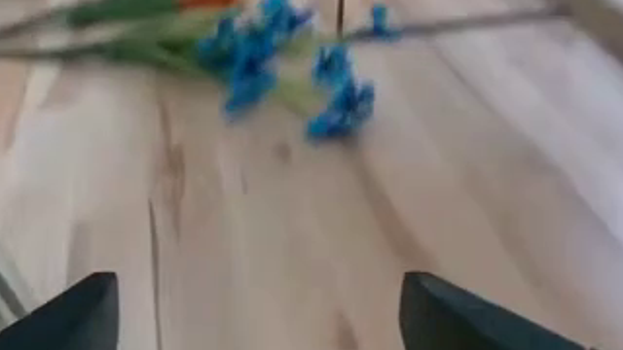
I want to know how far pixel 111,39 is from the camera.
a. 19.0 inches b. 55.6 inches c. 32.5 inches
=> a
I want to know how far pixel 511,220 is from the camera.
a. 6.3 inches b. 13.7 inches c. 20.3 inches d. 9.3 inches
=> b
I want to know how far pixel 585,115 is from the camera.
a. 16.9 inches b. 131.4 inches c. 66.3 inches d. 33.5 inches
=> a
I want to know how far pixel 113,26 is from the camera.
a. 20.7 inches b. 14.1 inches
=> a
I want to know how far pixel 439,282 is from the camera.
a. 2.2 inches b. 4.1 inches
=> b
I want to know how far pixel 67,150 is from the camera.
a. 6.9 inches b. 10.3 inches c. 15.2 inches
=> c
